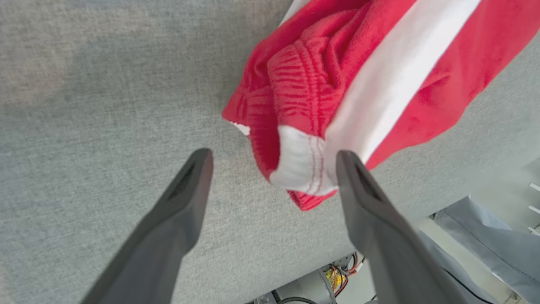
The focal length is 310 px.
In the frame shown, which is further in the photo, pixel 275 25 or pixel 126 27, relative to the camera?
pixel 275 25

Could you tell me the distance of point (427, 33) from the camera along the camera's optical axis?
0.388 ft

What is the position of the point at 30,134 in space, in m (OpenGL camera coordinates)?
(-0.098, 0.007, -0.123)

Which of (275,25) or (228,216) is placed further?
(228,216)

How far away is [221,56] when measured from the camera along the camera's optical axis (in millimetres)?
143

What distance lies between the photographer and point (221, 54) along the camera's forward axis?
14.3cm

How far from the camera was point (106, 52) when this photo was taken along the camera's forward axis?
0.397 ft

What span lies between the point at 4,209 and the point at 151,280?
0.378 ft

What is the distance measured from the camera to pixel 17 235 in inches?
5.60

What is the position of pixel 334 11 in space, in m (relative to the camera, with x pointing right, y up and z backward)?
(0.028, 0.061, -0.131)

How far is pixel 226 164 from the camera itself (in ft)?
0.581

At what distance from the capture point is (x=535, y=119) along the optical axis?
38.5cm

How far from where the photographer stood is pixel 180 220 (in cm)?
7.8

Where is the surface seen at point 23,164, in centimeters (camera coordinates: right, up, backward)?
(-10.4, -0.5, -12.7)

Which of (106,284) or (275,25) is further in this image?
(275,25)

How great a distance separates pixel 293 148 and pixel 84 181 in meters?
0.100

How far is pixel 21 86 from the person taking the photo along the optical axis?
0.372ft

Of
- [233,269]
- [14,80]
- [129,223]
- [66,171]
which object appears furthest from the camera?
[233,269]

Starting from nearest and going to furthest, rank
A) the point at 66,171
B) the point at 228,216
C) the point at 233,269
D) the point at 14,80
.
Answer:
the point at 14,80 < the point at 66,171 < the point at 228,216 < the point at 233,269

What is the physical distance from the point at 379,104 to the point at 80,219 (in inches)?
5.93

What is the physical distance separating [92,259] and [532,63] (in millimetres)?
408

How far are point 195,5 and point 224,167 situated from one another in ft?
0.285

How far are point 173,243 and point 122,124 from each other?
0.279 ft
